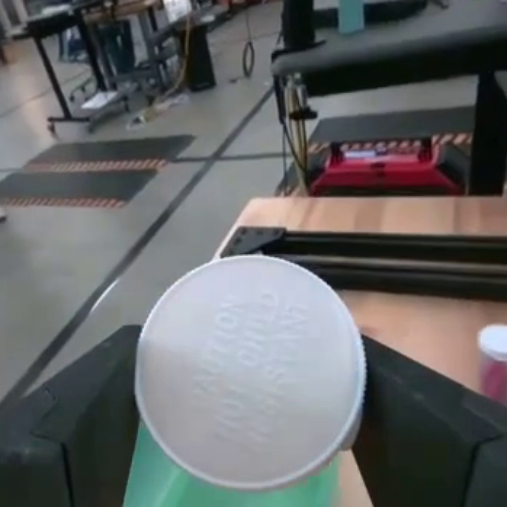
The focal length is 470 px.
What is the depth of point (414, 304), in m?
0.424
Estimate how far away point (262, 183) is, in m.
2.539
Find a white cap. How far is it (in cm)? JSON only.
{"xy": [252, 358], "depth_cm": 9.2}
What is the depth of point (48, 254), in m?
2.486
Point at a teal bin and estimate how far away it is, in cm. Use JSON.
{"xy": [167, 499], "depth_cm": 33.3}
